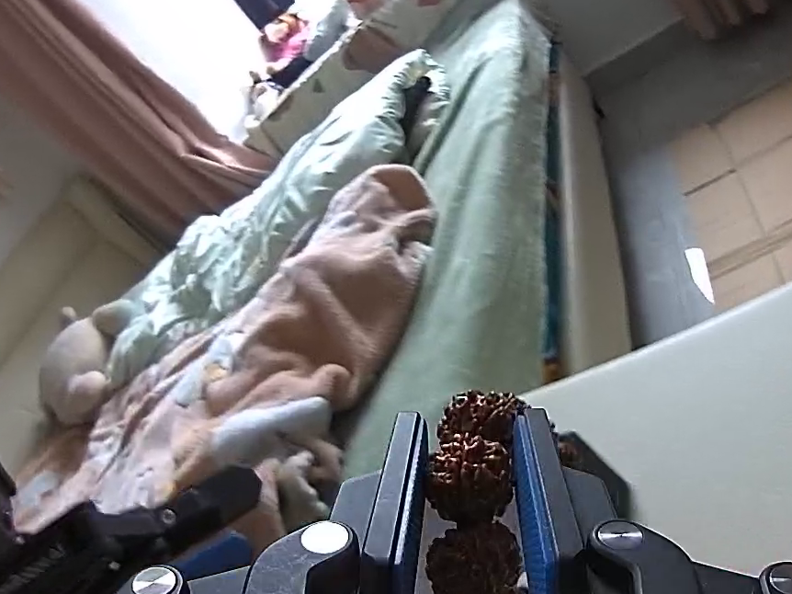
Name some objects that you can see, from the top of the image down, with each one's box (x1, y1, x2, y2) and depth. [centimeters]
1. green quilt: [107, 51, 447, 387]; 110.9 cm
2. pink blanket: [15, 165, 435, 548]; 48.1 cm
3. white plush toy: [39, 300, 136, 426]; 123.8 cm

